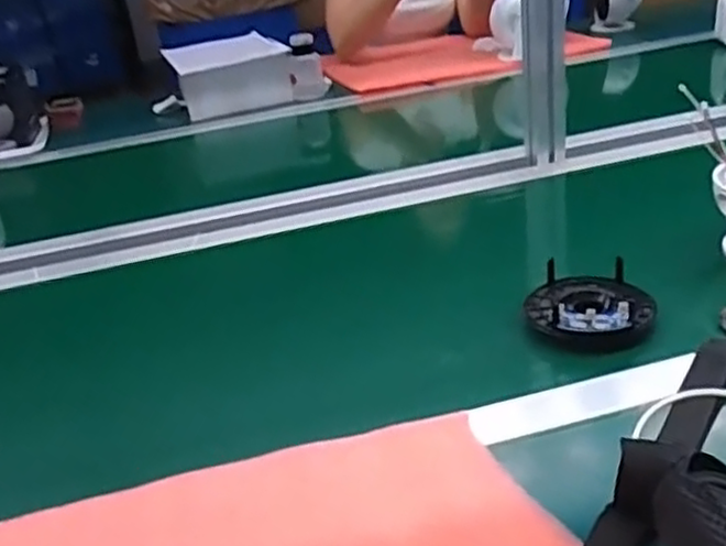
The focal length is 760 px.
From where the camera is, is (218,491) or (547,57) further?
(547,57)

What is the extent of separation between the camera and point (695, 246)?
3.021 feet

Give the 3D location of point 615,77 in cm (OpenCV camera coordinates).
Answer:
(54.7, -42.3, 163.7)

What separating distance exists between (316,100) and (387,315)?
0.668 meters

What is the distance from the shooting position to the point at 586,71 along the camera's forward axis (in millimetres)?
1599

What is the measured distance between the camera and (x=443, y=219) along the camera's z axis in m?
1.803

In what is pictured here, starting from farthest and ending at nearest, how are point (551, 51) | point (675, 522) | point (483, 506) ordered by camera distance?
point (551, 51)
point (483, 506)
point (675, 522)

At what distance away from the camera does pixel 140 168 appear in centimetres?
137.5

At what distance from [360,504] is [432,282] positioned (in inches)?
56.40

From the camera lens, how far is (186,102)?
1368 mm

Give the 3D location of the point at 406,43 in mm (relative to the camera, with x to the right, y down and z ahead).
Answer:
(97, -514, 1693)

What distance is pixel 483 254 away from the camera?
1.847 metres

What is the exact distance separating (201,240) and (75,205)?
0.534 m

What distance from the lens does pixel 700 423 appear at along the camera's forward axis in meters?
0.493

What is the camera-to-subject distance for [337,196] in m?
0.981

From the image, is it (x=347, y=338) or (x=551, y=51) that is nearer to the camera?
(x=551, y=51)

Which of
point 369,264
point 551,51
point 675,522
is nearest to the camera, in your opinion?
point 675,522

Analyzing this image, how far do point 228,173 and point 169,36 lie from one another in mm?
1553

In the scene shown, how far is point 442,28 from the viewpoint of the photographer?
1.715 meters

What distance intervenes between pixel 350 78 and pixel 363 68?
0.120ft

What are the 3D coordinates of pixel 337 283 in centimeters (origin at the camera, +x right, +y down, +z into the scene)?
(-6.3, 2.6, 185.0)

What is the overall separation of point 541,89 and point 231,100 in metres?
0.653

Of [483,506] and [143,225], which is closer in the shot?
[483,506]
